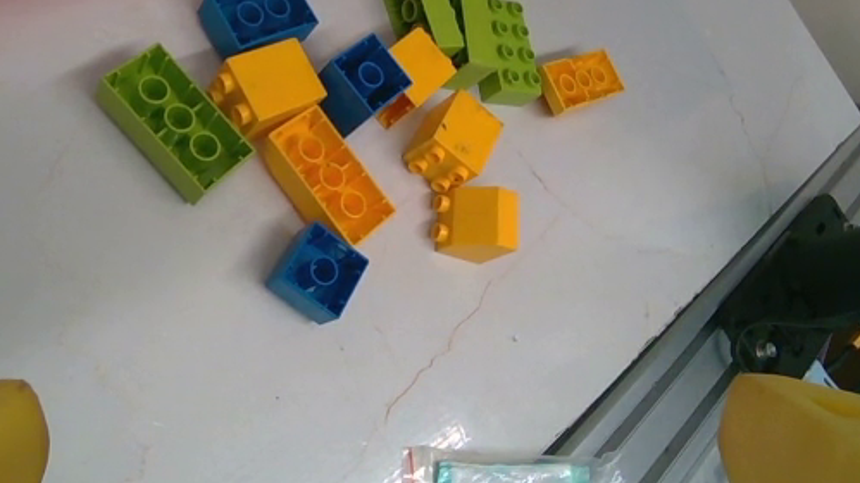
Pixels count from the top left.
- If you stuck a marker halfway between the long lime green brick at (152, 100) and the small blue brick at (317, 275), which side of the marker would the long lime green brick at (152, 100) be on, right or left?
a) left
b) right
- a) left
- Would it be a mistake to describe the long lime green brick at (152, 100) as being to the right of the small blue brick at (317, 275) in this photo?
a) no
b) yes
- b) yes
